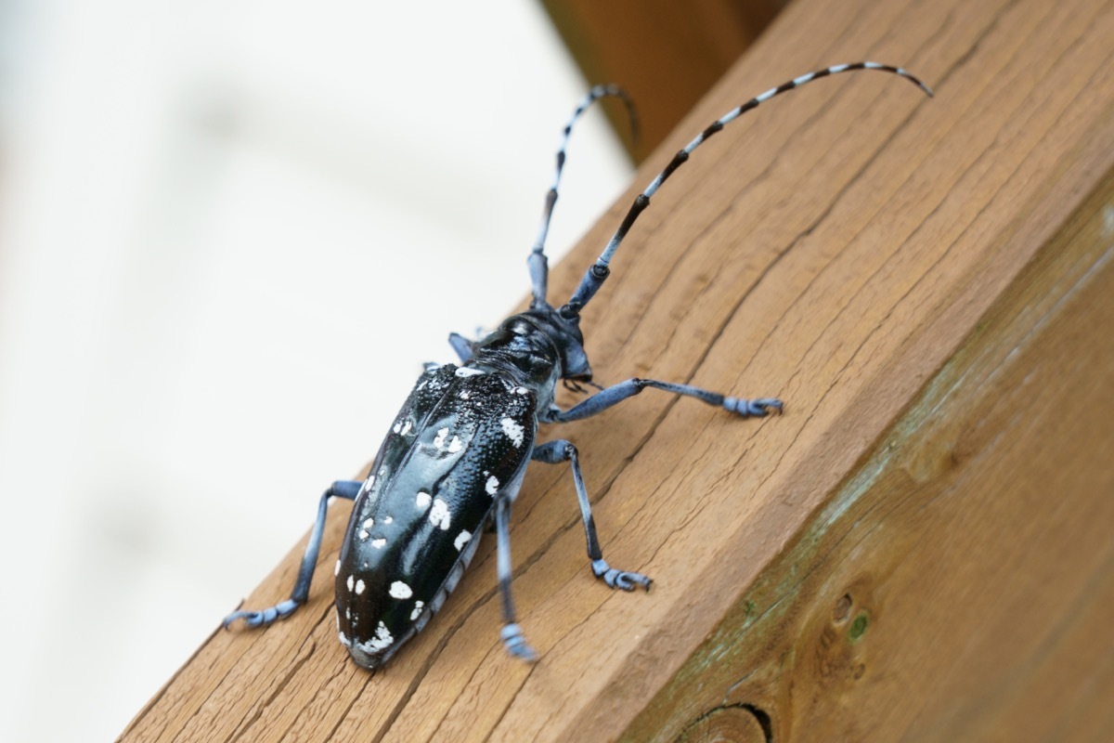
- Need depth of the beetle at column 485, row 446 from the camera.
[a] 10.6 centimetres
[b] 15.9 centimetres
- a
